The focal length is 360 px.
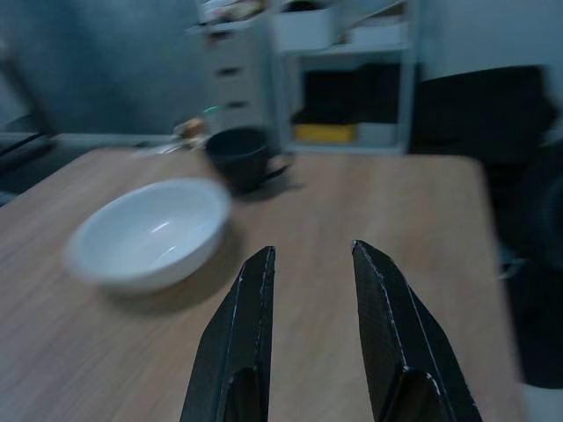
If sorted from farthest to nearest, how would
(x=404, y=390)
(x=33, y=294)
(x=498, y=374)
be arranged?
(x=33, y=294) > (x=498, y=374) > (x=404, y=390)

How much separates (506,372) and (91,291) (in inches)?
17.58

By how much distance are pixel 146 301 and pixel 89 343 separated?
0.07m

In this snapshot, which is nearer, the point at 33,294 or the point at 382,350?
the point at 382,350

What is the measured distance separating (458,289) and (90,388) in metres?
0.38

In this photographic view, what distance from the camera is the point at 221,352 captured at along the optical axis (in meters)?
0.07

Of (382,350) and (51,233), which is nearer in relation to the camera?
(382,350)

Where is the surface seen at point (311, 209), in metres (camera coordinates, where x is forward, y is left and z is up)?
(0.516, -0.038, -0.001)

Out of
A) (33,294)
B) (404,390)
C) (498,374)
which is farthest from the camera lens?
(33,294)

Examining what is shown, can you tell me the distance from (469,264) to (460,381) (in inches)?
15.16

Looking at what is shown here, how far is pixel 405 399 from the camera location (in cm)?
6.9

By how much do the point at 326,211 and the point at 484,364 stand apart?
0.27 m

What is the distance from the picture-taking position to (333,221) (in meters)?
0.49

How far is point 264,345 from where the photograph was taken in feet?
0.24

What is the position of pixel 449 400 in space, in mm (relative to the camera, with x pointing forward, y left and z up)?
(61, -28, -33)

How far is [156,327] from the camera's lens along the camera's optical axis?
14.91 inches

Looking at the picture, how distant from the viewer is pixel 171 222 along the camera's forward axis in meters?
0.48

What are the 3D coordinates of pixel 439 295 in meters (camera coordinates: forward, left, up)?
(0.371, -0.160, -0.090)

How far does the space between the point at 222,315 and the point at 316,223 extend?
416 millimetres

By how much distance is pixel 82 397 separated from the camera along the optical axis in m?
0.33

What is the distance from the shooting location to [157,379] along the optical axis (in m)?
0.33

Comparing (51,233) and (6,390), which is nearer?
(6,390)

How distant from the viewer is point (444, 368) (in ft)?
0.21
